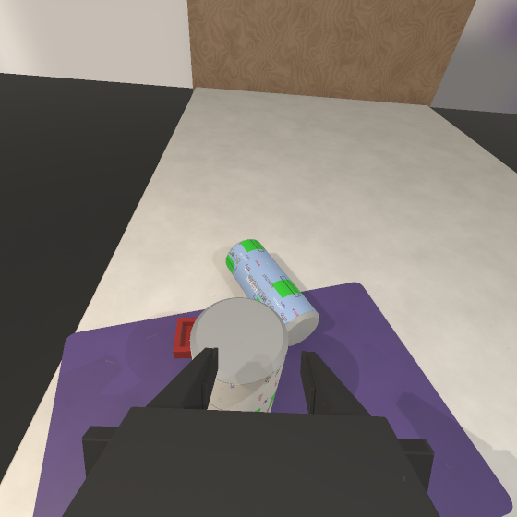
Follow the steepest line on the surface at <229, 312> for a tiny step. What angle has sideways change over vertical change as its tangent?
90°
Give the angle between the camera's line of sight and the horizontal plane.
43°
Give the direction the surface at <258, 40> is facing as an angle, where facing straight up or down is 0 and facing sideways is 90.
90°
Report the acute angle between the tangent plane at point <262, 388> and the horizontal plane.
90°
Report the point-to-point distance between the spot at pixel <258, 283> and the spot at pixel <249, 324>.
0.13 m
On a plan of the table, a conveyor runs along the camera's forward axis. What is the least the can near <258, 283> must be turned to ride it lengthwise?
33°
